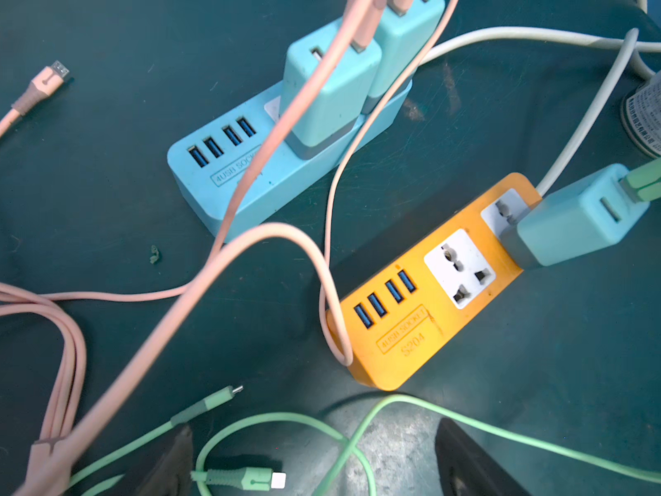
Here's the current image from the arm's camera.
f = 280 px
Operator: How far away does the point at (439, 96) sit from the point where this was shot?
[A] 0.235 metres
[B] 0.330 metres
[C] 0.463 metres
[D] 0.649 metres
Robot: [A] 0.235 metres
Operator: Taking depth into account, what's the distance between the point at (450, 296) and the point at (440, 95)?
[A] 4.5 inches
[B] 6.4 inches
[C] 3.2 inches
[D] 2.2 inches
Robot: [B] 6.4 inches
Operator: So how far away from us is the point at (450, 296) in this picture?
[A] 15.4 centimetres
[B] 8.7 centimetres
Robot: [A] 15.4 centimetres
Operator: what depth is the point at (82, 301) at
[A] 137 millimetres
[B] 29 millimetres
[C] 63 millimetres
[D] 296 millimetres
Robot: [A] 137 millimetres
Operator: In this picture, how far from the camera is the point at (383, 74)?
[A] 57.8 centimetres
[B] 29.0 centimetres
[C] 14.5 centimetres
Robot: [C] 14.5 centimetres
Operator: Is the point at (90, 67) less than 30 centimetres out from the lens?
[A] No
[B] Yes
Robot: [B] Yes
